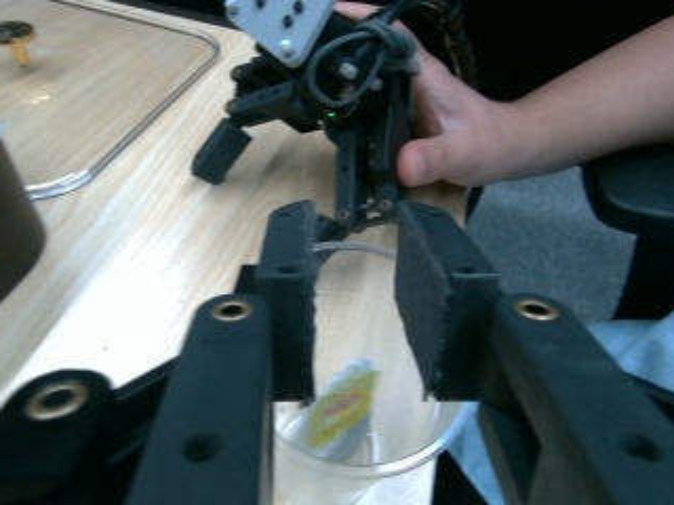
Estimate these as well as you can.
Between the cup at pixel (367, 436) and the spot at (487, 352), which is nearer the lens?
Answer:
Should be the spot at (487, 352).
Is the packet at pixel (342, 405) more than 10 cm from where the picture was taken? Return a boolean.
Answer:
true
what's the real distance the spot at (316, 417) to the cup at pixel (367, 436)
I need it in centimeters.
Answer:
Around 2.4 cm.
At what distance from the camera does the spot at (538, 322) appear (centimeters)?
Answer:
About 7.4 cm from the camera.
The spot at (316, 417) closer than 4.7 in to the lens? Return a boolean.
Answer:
false
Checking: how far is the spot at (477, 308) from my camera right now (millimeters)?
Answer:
I'd say 83 mm.
